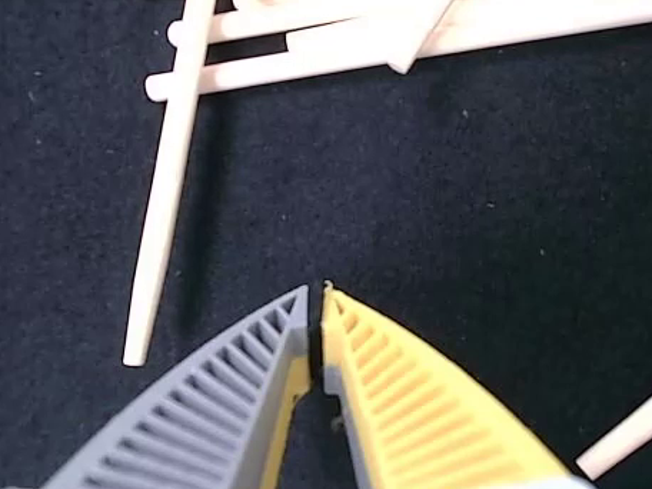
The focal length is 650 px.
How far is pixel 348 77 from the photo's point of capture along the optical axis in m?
0.137

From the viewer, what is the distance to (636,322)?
0.130m

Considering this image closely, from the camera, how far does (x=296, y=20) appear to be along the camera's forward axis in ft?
0.437

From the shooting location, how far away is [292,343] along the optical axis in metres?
0.113

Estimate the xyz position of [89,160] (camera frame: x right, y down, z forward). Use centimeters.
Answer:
(-5.1, -1.8, 14.2)

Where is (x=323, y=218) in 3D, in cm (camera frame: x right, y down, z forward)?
(0.0, -0.6, 13.7)

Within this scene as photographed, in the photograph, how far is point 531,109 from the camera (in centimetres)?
13.2

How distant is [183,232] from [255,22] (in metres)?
0.047

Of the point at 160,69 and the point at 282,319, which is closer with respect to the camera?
the point at 282,319

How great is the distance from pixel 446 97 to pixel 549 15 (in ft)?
0.085

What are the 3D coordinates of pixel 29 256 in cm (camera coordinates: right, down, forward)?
(-6.4, 0.2, 14.4)

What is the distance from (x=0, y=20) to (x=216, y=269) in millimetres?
74

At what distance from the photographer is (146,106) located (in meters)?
0.141

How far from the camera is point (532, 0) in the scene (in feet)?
0.418

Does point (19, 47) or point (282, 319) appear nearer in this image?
point (282, 319)

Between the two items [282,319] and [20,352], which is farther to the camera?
[20,352]

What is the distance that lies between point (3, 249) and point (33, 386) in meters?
0.030

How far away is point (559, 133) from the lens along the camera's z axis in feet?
0.432

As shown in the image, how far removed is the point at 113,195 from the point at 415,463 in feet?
0.291

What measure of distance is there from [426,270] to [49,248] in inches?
3.19

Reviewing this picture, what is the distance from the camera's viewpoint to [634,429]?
0.417 feet
